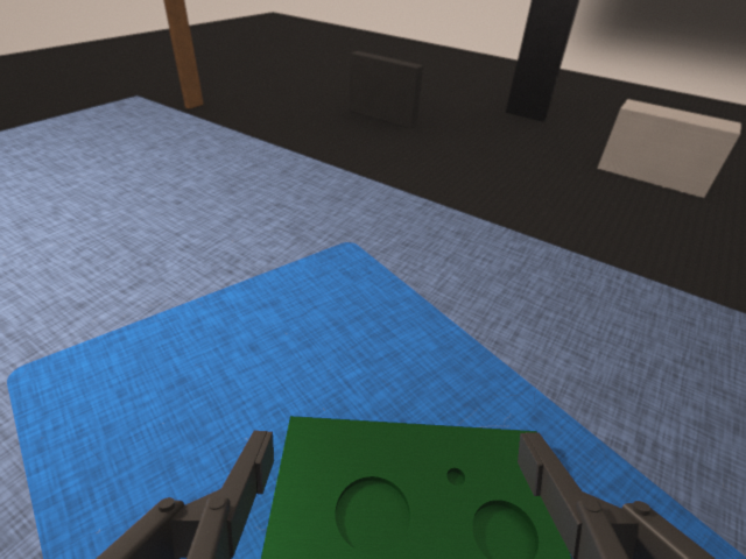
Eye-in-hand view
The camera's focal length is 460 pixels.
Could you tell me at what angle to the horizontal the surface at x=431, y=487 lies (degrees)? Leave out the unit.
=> 0
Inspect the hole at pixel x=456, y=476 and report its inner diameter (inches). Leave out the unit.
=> 0.5
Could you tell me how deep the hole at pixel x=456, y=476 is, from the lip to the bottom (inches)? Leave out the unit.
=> 0.2
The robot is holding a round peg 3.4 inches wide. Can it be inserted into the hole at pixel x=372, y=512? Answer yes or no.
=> no
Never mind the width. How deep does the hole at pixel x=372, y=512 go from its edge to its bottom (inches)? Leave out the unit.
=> 0.2
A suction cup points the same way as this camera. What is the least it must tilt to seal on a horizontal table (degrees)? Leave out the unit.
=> 51
